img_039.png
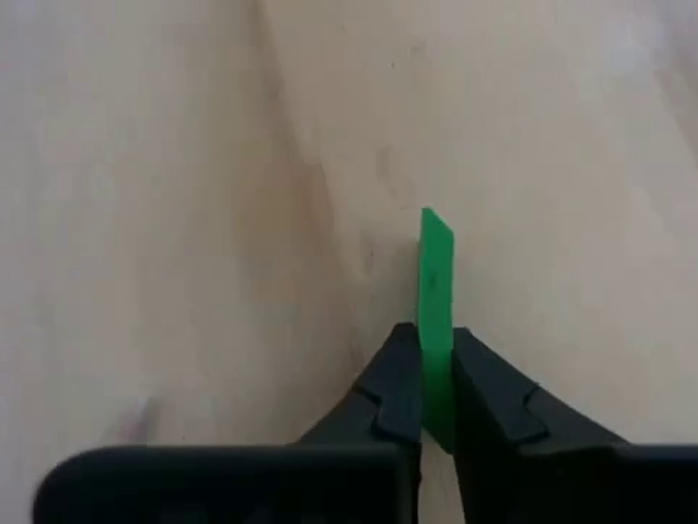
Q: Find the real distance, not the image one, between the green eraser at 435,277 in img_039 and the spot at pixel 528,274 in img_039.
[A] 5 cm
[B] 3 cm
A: B
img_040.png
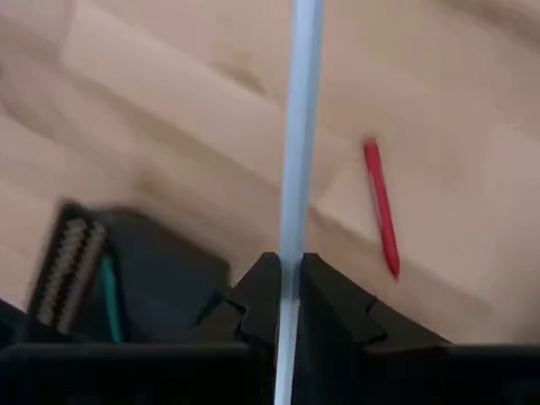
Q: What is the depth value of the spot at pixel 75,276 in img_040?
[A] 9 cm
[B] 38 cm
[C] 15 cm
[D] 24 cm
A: D
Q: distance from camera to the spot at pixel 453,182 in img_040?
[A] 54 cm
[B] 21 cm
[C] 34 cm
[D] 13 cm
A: B
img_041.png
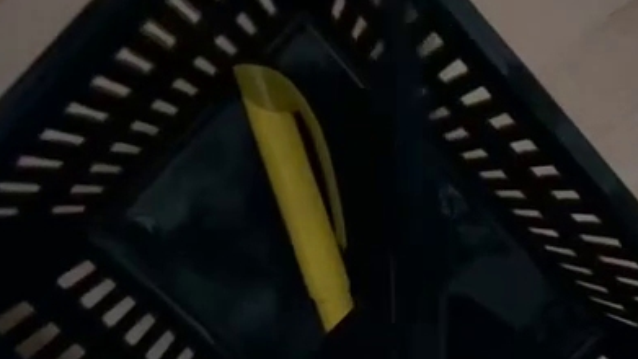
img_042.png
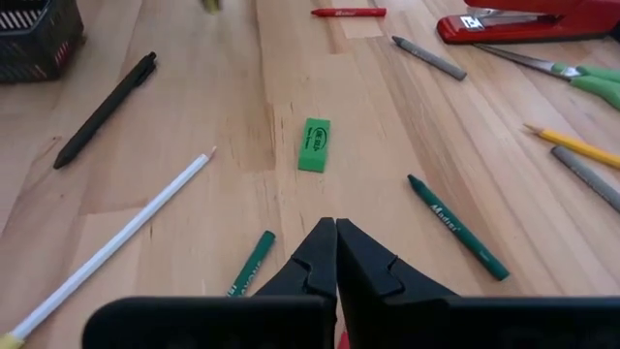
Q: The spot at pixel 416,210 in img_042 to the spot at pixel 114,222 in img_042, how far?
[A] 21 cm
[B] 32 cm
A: A
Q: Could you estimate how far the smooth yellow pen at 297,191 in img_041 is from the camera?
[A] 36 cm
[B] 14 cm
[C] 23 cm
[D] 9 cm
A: B
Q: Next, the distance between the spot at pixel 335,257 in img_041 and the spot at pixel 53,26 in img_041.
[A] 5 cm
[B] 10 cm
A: B
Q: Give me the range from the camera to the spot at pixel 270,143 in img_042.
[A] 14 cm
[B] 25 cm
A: B
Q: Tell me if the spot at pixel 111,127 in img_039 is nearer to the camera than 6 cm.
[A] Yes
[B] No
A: B
